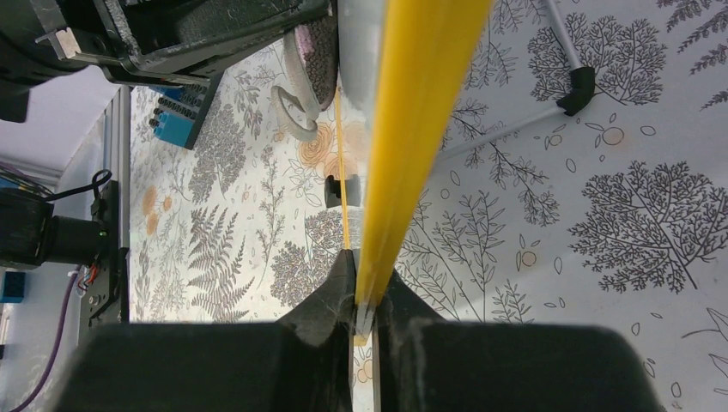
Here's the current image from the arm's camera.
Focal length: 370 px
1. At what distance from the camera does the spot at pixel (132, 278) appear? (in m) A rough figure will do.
0.46 m
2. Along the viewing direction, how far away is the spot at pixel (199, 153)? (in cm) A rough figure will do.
43 cm
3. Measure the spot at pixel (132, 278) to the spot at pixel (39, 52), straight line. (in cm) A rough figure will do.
38 cm
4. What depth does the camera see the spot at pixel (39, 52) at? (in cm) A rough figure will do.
15 cm
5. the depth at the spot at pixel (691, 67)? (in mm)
166 mm
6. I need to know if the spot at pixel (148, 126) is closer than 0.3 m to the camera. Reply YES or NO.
NO
